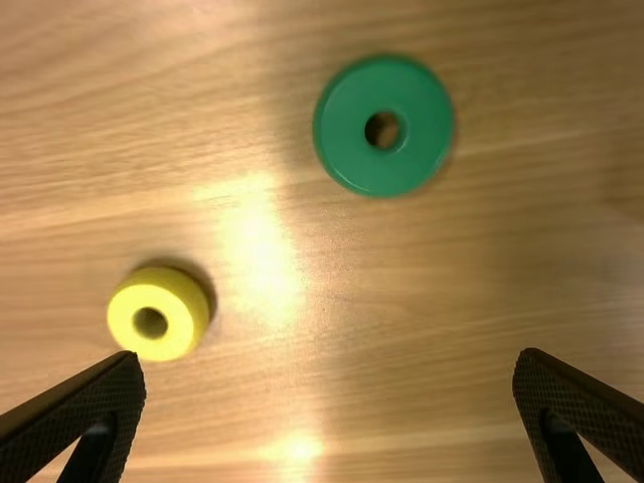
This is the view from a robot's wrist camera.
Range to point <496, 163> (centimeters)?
about 17.7 cm
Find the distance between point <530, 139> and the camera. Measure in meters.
about 0.173 m
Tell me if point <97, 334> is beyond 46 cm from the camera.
nope
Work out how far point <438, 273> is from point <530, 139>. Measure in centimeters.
about 7.4 cm
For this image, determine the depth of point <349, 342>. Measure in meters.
about 0.212 m
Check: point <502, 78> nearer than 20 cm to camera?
yep
